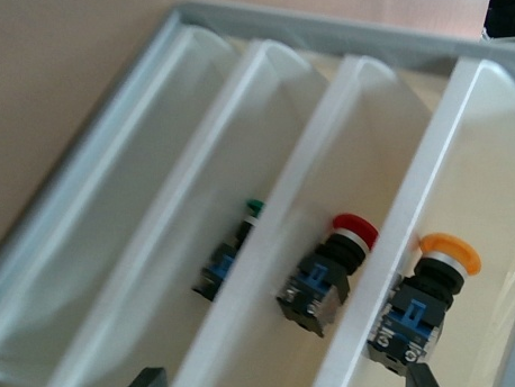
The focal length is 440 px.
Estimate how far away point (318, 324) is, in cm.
22.7
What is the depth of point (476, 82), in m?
0.225
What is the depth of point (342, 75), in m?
0.243
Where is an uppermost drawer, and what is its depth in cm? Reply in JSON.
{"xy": [514, 196], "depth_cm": 25.9}
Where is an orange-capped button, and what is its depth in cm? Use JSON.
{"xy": [430, 287], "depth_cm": 21.1}
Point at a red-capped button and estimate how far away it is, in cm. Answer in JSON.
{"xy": [330, 271], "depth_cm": 23.1}
